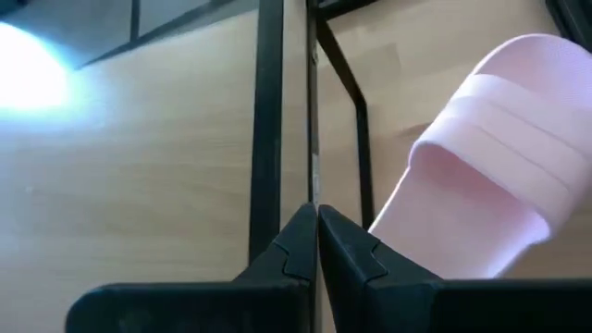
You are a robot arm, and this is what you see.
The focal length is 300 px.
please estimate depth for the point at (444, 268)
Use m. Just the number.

0.21

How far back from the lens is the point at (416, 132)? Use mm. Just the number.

265

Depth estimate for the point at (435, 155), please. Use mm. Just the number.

213

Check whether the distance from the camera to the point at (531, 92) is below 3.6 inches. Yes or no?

no

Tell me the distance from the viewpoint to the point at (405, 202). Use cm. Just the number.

23

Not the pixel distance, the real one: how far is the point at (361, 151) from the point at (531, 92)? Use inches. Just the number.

5

